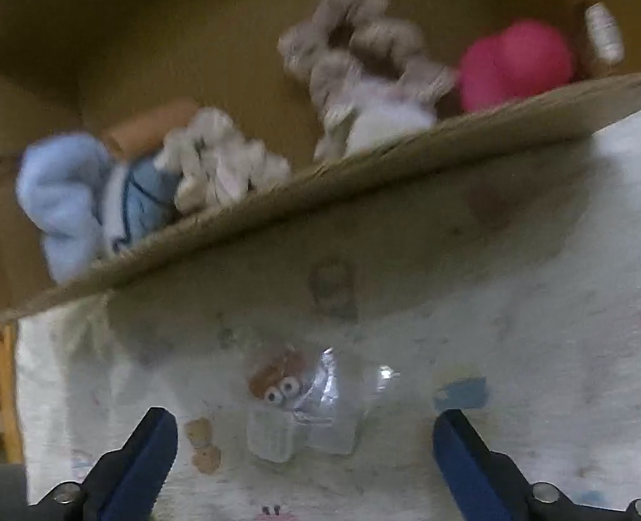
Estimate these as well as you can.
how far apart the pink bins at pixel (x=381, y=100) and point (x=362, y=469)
No pink bins visible
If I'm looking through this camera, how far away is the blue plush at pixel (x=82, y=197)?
~14.1 cm
